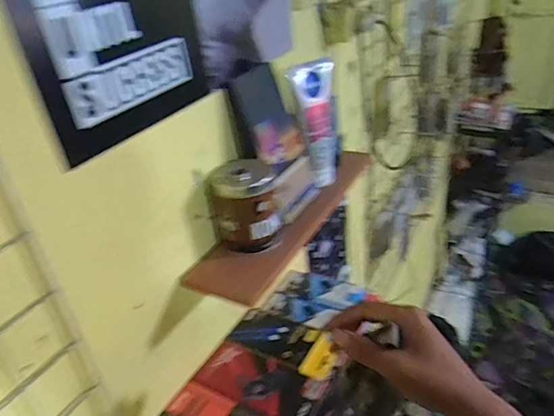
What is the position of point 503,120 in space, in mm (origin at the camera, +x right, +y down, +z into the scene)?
(1095, -422, 2207)

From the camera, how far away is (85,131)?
389 mm

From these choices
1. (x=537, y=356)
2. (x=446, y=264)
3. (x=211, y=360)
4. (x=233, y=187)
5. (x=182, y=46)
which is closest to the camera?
(x=182, y=46)

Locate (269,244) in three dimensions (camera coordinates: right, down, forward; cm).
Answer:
(-0.9, 4.5, 55.4)

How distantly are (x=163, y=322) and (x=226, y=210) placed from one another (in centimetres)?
14.6

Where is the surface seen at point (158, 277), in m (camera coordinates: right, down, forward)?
(-0.130, 0.076, 0.503)

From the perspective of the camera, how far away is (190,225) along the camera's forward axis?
537mm

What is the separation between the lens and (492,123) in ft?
7.14

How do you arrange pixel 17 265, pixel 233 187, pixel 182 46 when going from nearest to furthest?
pixel 17 265
pixel 182 46
pixel 233 187

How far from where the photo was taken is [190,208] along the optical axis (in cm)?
53.3

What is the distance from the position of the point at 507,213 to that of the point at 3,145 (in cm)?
246.2

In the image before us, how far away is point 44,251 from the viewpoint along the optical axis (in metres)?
0.37

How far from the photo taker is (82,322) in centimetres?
41.6

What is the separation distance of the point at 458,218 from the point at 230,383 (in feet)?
6.33

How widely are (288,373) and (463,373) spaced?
0.24m

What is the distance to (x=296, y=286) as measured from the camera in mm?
744

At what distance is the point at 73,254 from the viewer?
40.1cm

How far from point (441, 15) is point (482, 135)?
3.315 feet

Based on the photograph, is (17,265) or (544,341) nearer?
(17,265)

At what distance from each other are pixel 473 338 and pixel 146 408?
69.85 inches

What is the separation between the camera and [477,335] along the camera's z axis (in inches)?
77.17

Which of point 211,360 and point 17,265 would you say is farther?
point 211,360

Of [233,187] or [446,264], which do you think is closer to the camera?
[233,187]
